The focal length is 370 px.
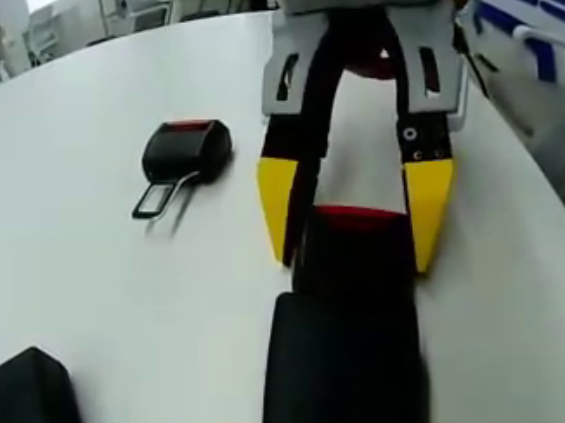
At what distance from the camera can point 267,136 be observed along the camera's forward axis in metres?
0.177

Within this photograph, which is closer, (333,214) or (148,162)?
(333,214)

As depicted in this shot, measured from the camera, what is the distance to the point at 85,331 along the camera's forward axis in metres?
0.156

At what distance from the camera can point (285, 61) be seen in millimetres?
179

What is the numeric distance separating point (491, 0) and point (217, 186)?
2.763 metres

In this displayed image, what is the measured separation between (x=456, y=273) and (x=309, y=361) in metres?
0.096

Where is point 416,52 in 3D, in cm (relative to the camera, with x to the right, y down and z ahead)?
(6.0, -7.6, 15.3)

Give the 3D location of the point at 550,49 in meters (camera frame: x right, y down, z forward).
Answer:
(1.404, -0.961, 1.477)

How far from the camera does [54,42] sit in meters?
3.216

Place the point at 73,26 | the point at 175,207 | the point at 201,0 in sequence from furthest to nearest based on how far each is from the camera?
the point at 73,26 → the point at 201,0 → the point at 175,207

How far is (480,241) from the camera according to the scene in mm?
171

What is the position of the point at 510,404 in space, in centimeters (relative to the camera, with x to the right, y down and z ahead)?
(8.8, 7.4, 10.8)

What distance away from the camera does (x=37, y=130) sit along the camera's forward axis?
357mm

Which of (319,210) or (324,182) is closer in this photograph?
(319,210)

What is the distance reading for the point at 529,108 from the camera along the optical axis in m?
0.887

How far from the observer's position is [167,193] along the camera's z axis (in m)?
0.220

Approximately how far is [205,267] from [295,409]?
0.323 feet

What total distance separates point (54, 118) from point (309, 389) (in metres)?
0.427

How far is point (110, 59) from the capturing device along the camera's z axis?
51.6 centimetres

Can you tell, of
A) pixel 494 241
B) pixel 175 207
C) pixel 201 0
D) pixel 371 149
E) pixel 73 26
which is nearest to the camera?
pixel 494 241

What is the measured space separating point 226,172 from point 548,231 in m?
0.202

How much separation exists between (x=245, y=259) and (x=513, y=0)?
2541 millimetres

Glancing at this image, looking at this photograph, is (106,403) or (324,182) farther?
(324,182)
